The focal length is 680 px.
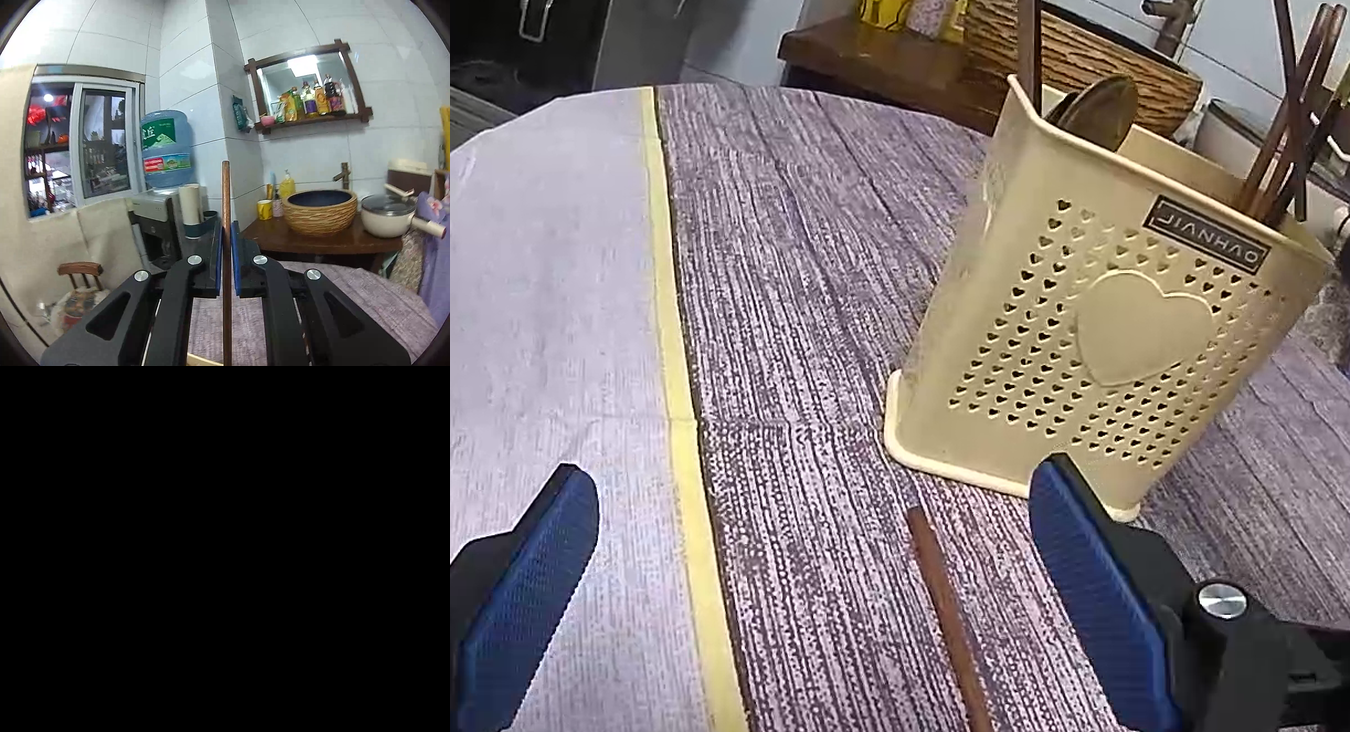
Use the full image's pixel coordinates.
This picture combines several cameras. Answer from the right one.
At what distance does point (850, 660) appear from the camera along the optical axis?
209mm

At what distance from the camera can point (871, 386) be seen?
32.0 cm

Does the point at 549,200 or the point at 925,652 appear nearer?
the point at 925,652

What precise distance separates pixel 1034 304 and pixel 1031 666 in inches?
5.21

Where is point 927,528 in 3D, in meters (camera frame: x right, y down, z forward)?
(0.011, 0.065, 0.265)

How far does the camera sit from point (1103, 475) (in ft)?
0.97

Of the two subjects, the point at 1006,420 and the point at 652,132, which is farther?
the point at 652,132

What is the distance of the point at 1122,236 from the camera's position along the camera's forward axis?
218 millimetres

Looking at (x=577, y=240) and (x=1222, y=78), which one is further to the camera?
(x=1222, y=78)

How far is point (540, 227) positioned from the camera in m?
0.31

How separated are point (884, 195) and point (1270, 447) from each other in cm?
33.4

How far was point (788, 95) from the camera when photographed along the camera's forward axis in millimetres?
593

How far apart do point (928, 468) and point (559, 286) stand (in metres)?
0.19

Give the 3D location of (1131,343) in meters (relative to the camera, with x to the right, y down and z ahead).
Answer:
(0.087, -0.007, 0.245)

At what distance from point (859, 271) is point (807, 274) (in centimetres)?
3.8

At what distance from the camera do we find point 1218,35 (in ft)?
3.53

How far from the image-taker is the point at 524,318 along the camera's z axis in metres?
0.26
